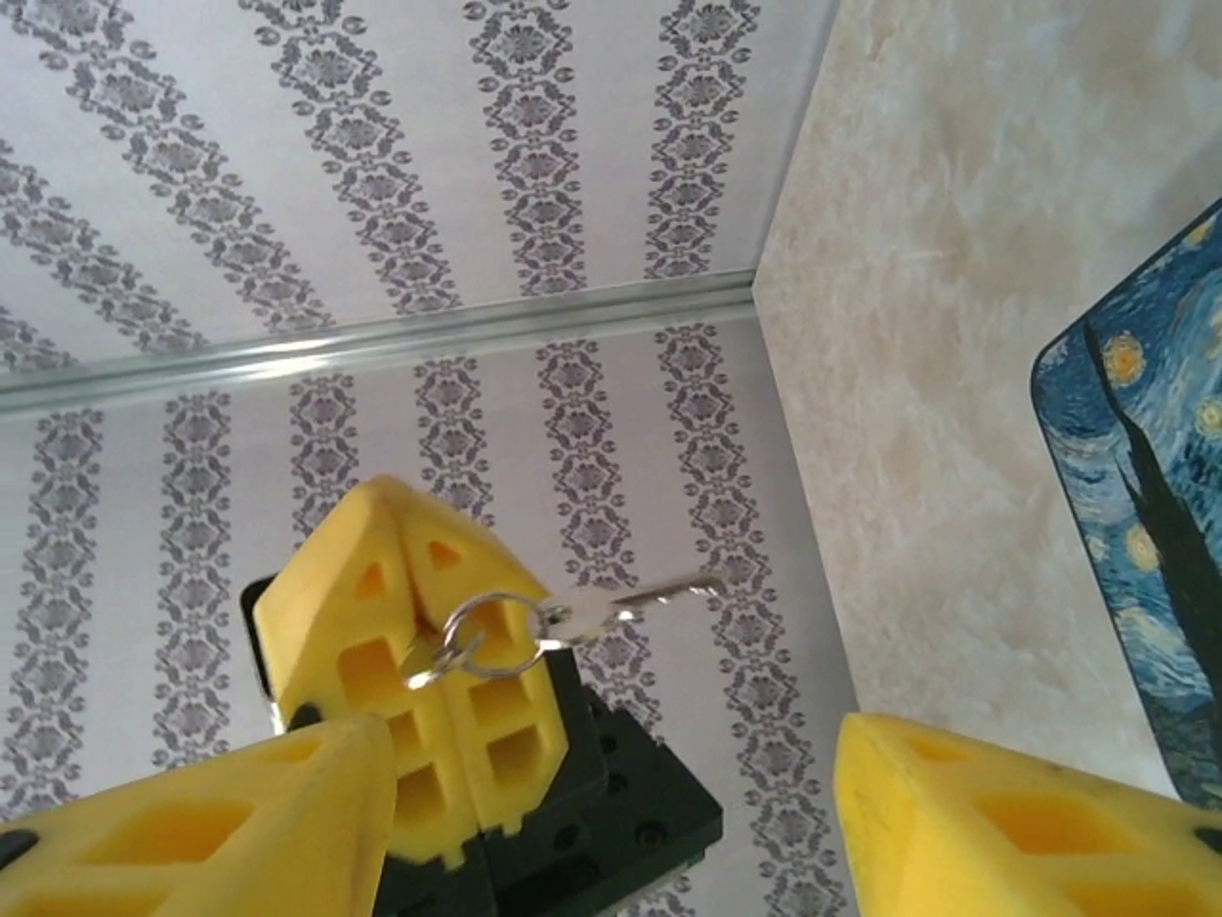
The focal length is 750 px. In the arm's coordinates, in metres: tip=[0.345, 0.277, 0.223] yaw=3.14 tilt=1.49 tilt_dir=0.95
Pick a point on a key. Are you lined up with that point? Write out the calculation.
Key: pixel (579, 616)
Where the gripper would land if lowered vertically: right of the image
Offset right in the image ~ -0.017 m
Offset up in the image ~ -0.043 m
Image right, in the arm's axes = (cos(yaw), sin(yaw)) = (cos(3.14), sin(3.14)) = (-1.000, 0.002)
Image up, in the arm's axes = (-sin(yaw), cos(yaw)) = (-0.002, -1.000)
Move = offset right * image right + offset up * image up = -0.017 * (-1.000, 0.002) + (-0.043) * (-0.002, -1.000) = (0.017, 0.043) m
New position = tip + move = (0.345, 0.277) + (0.017, 0.043) = (0.362, 0.320) m
Length of the move = sqrt(0.017**2 + 0.043**2) = 0.046 m
Lined up (within 0.02 m)? 0.046 >= 0.02, so no
